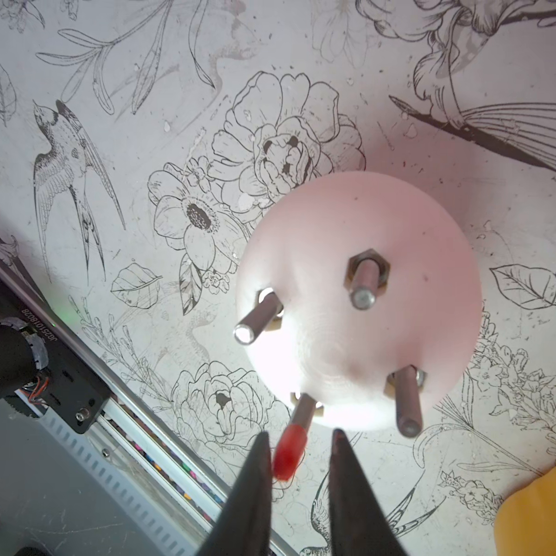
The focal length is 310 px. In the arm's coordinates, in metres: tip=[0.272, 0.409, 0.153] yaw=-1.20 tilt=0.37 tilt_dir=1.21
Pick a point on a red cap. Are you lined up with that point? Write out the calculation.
Red cap: pixel (288, 454)
Where the gripper would land: (302, 445)
Offset right in the picture: about -0.003 m
Offset up in the picture: about -0.001 m
Picture right, in the arm's axes = (cos(yaw), sin(yaw)) = (cos(-1.20), sin(-1.20)) = (0.362, -0.932)
Picture up, in the arm's axes = (-sin(yaw), cos(yaw)) = (0.932, 0.362)
Move = offset right * picture right + offset up * picture up = -0.003 * (0.362, -0.932) + (-0.001) * (0.932, 0.362) = (-0.002, 0.002) m
New position = tip + move = (0.272, 0.409) + (-0.002, 0.002) = (0.270, 0.411) m
Length of the move = sqrt((-0.002)^2 + 0.002^2) = 0.003 m
Lined up (within 0.02 m)? 0.003 < 0.02, so yes
